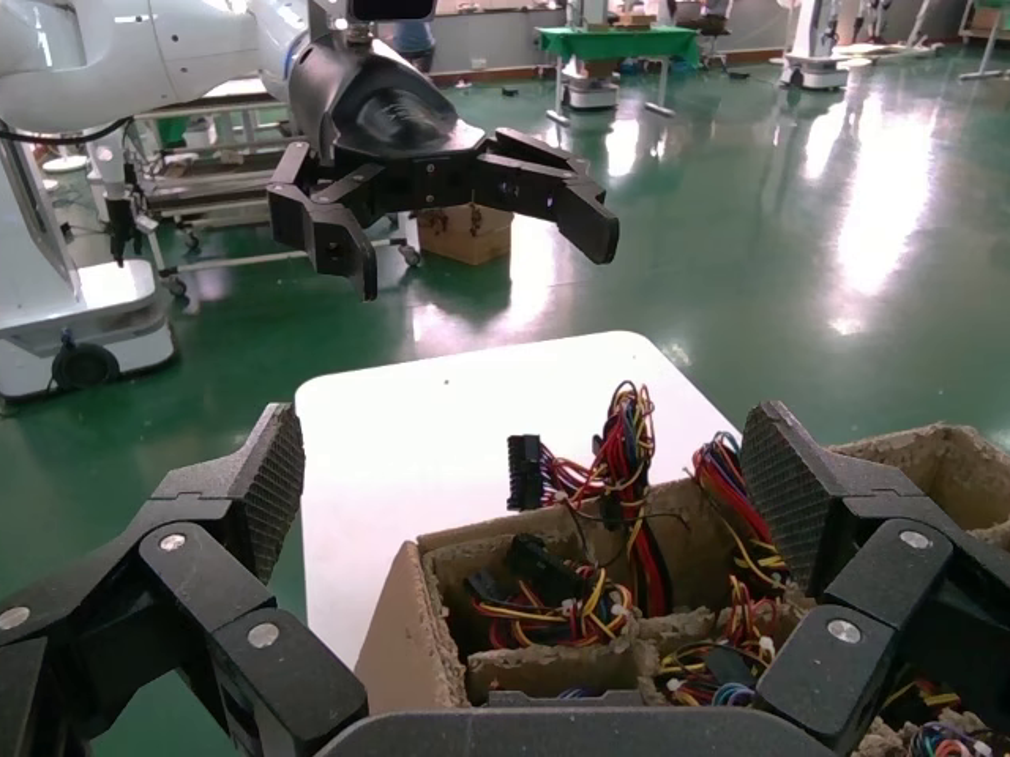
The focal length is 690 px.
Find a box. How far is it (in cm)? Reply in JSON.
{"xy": [466, 229], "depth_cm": 306.5}
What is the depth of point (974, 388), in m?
2.119
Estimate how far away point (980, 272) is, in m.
2.797
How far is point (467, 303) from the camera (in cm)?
279.5
